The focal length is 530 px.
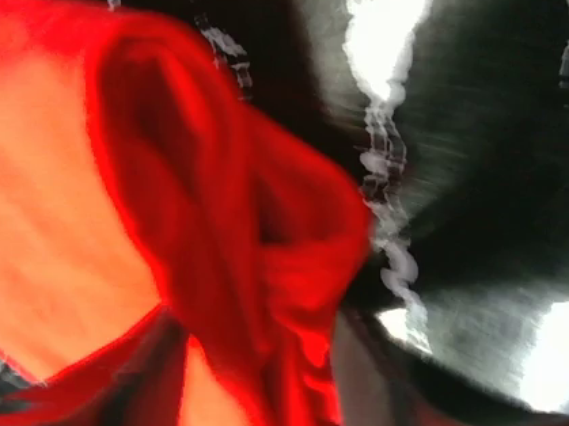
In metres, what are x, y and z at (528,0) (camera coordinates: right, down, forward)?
(0.036, -0.031, 0.080)

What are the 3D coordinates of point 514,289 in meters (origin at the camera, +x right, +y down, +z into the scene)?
(0.048, 0.016, 0.112)

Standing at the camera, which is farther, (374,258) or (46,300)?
(46,300)

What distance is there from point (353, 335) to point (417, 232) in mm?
27

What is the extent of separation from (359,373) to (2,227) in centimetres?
14.2

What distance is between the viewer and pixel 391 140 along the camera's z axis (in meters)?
0.11

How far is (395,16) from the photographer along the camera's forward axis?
0.301 ft

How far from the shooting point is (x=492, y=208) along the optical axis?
0.10 meters

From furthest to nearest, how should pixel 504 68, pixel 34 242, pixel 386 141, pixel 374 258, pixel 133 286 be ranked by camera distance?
pixel 34 242
pixel 133 286
pixel 374 258
pixel 386 141
pixel 504 68

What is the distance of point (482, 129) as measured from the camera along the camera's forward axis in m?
0.10

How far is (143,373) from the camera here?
3.57 inches

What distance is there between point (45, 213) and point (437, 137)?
11.6cm

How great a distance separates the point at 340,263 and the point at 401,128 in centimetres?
3.2

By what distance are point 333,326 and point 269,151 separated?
0.05 metres

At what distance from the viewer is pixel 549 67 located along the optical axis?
0.08 meters

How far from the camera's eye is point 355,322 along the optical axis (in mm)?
117

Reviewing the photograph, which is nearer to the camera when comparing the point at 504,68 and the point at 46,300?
the point at 504,68

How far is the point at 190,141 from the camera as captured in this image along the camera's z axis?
10.3 centimetres

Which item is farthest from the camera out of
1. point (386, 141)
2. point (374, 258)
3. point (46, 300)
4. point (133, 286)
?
point (46, 300)

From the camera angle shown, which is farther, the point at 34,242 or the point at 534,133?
the point at 34,242

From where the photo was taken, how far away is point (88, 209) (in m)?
0.14

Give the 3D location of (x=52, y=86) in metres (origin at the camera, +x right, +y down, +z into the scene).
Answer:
(-0.050, -0.027, 0.113)
